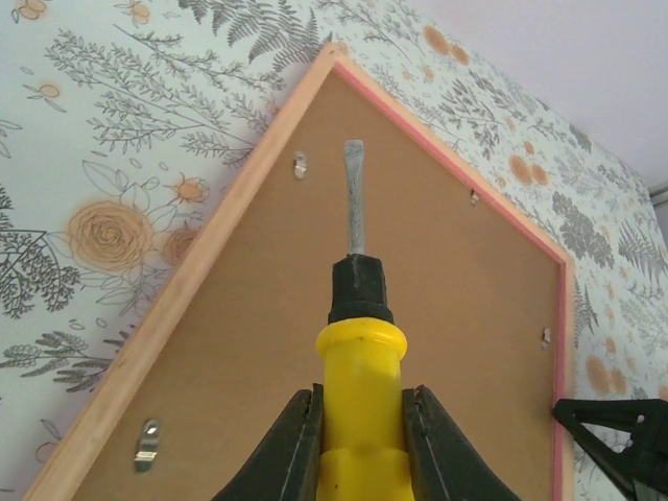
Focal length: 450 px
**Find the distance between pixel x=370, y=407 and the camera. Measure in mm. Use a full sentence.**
Relative to the camera, pixel x=370, y=407 sits at a depth of 80 millimeters.

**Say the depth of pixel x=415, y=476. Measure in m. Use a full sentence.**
The z-distance from the camera to pixel x=415, y=476 is 0.057 meters.

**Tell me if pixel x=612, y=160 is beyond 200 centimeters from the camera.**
No

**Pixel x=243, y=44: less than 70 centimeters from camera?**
Yes

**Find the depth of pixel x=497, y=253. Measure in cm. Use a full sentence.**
Pixel x=497, y=253 lies at roughly 41.8 centimeters from the camera.

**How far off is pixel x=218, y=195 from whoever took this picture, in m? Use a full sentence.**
In camera coordinates, pixel x=218, y=195 has a depth of 0.285 meters.

